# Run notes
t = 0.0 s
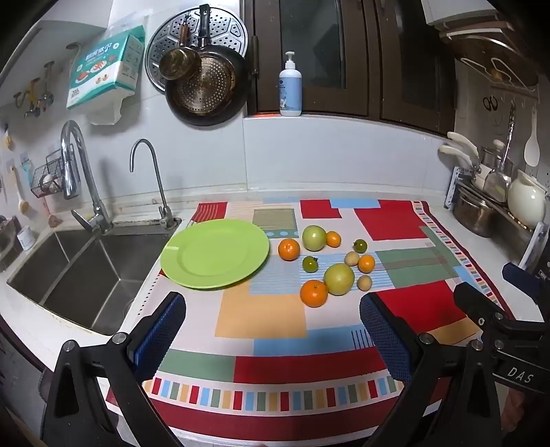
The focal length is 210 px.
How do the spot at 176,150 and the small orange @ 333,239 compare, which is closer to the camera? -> small orange @ 333,239
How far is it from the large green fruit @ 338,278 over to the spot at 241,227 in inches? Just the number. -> 10.1
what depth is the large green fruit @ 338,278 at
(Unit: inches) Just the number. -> 12.0
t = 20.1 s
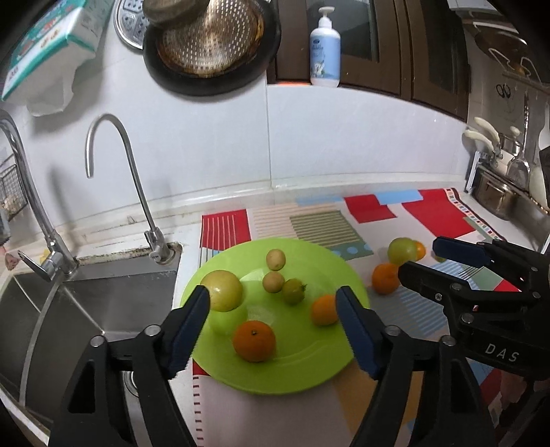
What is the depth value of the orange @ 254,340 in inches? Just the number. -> 6.9
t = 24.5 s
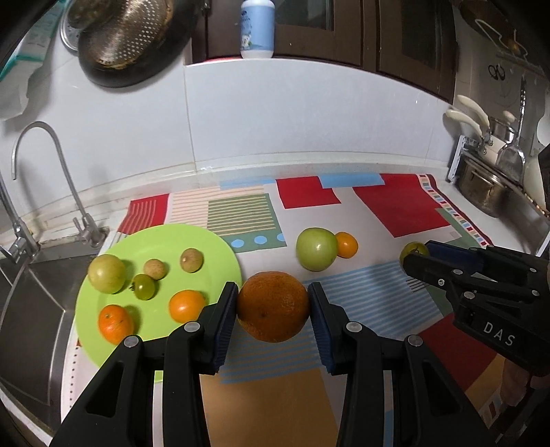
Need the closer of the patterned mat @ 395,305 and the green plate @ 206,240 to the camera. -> patterned mat
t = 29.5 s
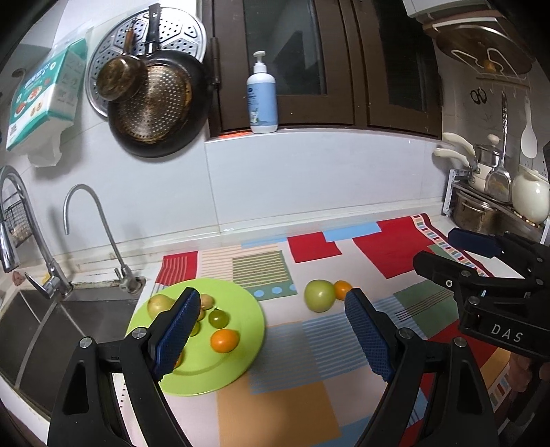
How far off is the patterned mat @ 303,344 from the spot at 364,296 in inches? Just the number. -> 7.8
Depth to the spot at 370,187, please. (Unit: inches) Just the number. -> 19.5
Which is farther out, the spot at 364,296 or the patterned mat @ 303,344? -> patterned mat @ 303,344
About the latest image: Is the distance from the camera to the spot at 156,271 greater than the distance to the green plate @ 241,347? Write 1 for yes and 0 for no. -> 1
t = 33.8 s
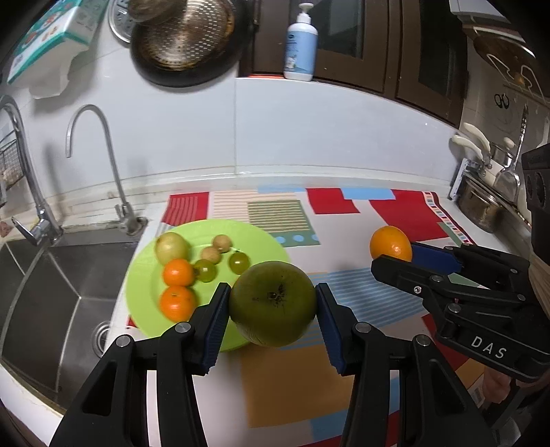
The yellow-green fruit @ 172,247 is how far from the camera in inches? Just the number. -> 9.9
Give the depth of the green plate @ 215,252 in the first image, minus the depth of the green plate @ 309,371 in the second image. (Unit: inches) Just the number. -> 10.1
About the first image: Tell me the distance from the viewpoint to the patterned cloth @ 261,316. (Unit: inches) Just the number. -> 11.6
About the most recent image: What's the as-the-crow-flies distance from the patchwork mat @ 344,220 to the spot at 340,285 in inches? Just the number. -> 6.5
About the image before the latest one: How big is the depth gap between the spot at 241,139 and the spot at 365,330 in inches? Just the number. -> 12.3
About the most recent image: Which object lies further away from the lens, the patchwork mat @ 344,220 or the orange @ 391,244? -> patchwork mat
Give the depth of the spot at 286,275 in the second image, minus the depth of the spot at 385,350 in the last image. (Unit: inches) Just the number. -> 8.7
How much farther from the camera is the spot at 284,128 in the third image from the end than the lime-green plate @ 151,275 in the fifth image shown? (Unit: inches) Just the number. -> 4.4
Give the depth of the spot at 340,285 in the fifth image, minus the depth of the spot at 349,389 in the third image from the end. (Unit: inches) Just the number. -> 8.8
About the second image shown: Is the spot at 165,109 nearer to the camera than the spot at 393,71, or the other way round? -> spot at 165,109
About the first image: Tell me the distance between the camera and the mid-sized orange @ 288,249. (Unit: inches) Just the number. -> 15.2
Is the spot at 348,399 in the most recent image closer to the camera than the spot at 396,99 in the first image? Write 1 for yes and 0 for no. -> 1
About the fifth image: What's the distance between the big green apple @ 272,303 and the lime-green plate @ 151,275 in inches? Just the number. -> 8.9
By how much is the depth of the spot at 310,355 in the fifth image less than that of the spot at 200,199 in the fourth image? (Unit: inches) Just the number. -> 9.6
